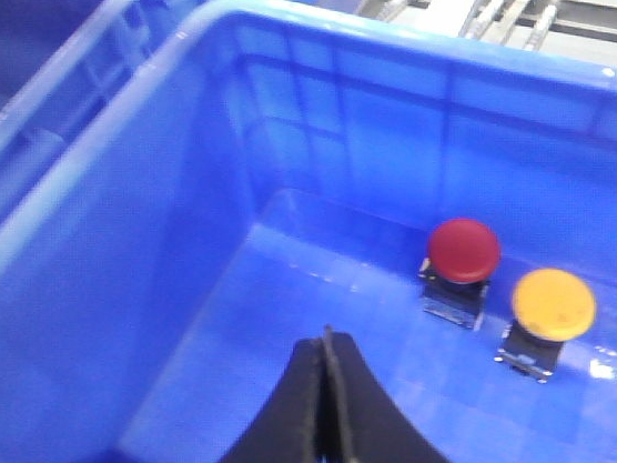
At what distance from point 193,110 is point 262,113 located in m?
0.060

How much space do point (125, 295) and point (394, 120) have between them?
0.171 meters

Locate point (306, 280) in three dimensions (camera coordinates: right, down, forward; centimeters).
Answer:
(-0.1, 3.3, 36.6)

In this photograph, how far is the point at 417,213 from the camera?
356 millimetres

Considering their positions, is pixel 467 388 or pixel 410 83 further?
pixel 467 388

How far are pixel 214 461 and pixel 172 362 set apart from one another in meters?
0.067

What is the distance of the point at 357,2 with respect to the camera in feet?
1.657

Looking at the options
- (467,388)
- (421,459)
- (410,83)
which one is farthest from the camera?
(467,388)

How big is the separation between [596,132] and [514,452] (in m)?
0.171

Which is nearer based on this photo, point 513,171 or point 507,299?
point 513,171

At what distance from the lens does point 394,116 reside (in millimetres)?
291

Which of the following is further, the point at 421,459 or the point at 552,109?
the point at 552,109

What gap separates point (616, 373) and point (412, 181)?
157 mm

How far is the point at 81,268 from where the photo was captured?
25.7 cm

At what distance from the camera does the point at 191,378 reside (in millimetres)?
340

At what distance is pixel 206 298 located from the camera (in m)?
0.366

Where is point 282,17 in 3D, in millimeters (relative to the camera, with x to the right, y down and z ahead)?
(-13, -108, 275)

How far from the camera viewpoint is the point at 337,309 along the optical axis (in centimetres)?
35.2

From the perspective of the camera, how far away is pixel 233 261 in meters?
0.381

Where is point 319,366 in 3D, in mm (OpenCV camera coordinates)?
(2, 25, 99)

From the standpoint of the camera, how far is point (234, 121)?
1.085 feet

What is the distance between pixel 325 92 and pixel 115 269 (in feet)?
0.477

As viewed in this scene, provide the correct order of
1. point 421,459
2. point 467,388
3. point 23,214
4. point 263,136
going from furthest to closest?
point 263,136 > point 467,388 > point 23,214 > point 421,459
